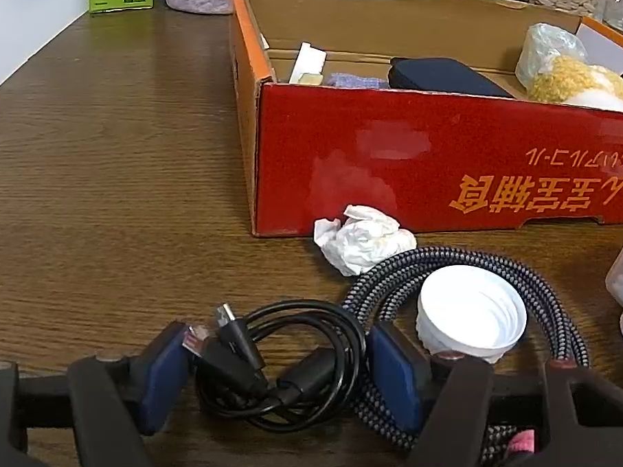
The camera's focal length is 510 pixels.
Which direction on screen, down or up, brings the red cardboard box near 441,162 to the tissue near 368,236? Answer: down
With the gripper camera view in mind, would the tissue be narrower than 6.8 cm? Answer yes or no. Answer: yes
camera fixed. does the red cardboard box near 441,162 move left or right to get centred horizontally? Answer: left
